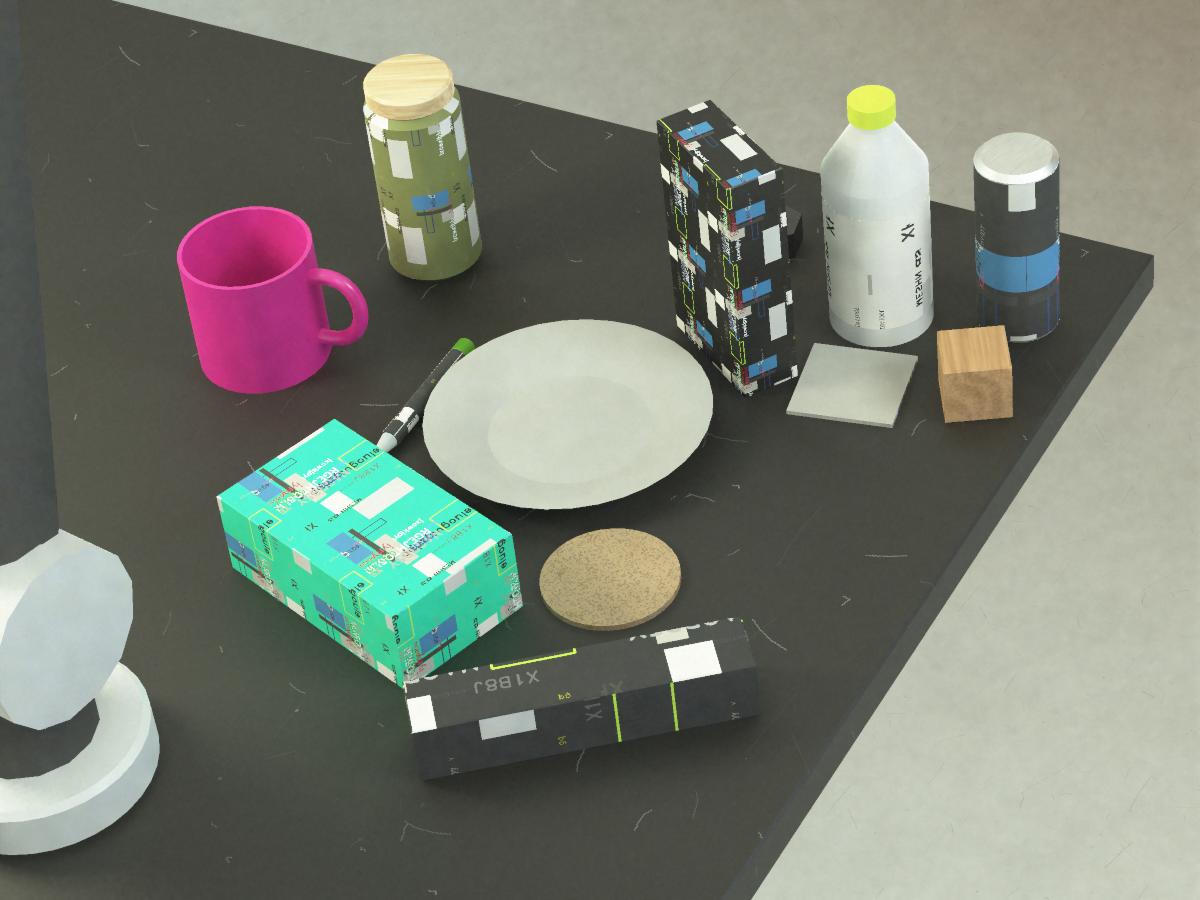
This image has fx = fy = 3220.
**Question:** depth from camera for the marker at column 421, row 398
Round it. Tell me briefly.
**Answer:** That's 2.1 meters.

**Question:** Determine whether point column 253, row 595 is located at a distance greater than 1.4 meters from the camera.
**Answer:** yes

**Question:** How far back from the lens is point column 1040, row 837? Round it. Tell me briefly.
**Answer:** Roughly 2.6 meters.

**Question:** what is distance of the coaster at column 610, row 579 to the camera
Round it. Tell me briefly.
**Answer:** About 1.9 meters.

**Question:** Give the depth of the box at column 582, row 698 relative to the camera. Round it. Tell me briefly.
**Answer:** 1.8 meters, roughly.

**Question:** Is point column 628, row 429 in front of point column 1015, row 856, as seen from the camera?
**Answer:** yes

**Question:** What distance is point column 232, row 425 from the camera at? Round it. Tell me briefly.
**Answer:** Around 2.1 meters.

